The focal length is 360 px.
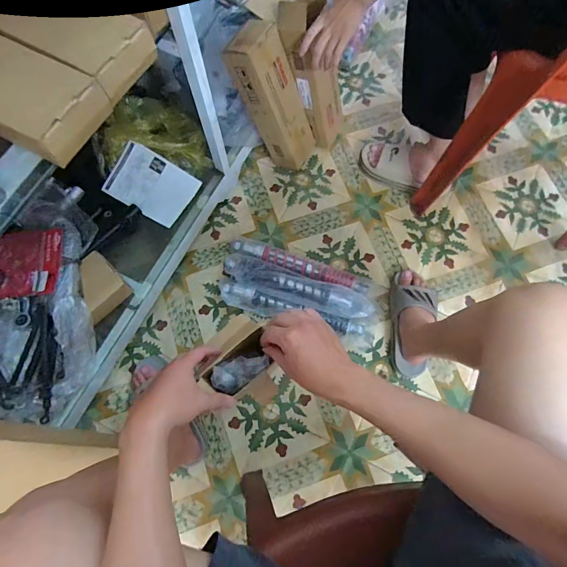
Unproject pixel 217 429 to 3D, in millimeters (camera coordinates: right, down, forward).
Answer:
(-154, 339, 834)

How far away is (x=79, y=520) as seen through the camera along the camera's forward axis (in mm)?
343

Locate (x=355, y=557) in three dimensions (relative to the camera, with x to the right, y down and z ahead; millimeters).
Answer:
(80, 304, 397)

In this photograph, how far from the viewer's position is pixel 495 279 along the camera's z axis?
3.062 ft

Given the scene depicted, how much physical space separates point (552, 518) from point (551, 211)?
979mm

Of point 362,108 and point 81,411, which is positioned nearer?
point 81,411

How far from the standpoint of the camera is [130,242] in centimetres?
86.3

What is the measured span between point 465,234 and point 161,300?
2.758ft

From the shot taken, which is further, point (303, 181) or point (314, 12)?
point (303, 181)

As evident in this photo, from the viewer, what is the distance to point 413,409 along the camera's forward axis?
14.44 inches

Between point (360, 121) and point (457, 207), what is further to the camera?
point (360, 121)

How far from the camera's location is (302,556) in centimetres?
40.9

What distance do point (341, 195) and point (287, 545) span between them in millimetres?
839

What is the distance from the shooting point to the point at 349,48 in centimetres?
117.7

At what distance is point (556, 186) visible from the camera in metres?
1.041

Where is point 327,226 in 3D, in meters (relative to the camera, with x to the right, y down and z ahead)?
(0.122, -0.159, 0.994)

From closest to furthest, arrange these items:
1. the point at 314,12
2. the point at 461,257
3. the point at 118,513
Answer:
the point at 118,513 → the point at 314,12 → the point at 461,257

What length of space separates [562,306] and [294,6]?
0.791 metres

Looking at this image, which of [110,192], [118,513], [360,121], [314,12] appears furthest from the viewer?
[360,121]

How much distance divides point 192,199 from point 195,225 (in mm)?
67

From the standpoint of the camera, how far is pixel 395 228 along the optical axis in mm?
985

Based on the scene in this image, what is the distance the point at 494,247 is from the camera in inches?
38.27

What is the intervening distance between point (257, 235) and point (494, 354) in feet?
2.200
